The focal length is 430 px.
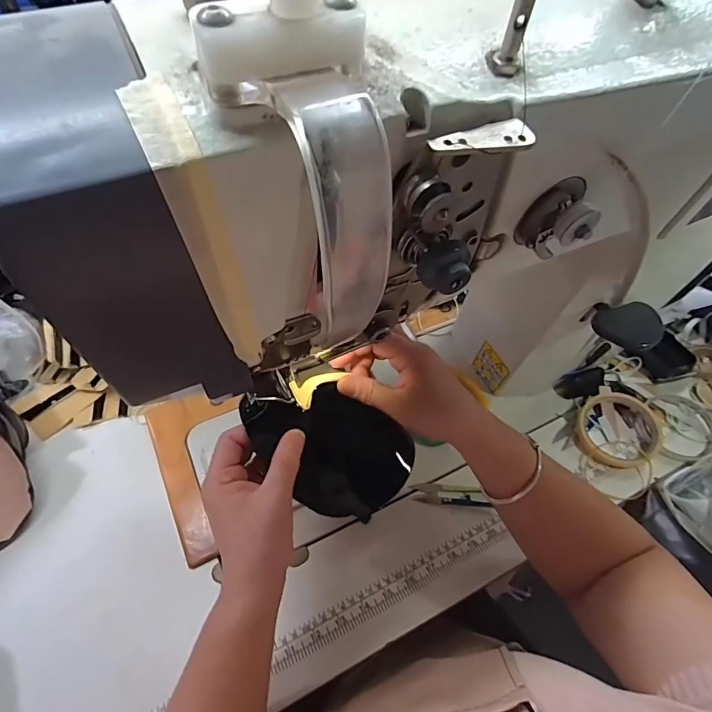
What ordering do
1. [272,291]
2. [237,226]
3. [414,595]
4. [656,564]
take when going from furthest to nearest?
[414,595], [656,564], [272,291], [237,226]

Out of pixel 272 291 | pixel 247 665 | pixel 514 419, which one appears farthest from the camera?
pixel 514 419

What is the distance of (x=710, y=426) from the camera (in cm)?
52.2

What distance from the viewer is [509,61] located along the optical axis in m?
0.162

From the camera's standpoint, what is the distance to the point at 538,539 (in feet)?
1.233

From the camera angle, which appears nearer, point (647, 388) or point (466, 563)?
point (466, 563)

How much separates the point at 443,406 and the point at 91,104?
279 millimetres

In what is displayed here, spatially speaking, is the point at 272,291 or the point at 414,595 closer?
the point at 272,291

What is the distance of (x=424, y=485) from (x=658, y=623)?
0.231 meters

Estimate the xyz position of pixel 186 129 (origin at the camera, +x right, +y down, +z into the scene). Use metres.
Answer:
(-0.050, -0.066, 0.126)

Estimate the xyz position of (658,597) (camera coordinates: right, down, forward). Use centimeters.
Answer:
(22.3, 17.8, 31.6)

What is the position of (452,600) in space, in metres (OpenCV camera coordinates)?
(0.095, 0.240, 0.421)

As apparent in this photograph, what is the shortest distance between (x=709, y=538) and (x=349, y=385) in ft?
1.514

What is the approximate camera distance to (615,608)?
327mm

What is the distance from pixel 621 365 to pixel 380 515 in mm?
379

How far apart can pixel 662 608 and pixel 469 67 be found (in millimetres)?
373

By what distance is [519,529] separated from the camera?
0.388 m

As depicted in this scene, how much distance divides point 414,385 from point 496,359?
21.8 centimetres

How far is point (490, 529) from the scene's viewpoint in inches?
17.98

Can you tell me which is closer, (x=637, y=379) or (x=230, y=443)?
(x=230, y=443)

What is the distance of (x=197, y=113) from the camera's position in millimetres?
129

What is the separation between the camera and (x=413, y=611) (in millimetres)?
415

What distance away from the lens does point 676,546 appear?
0.531 m
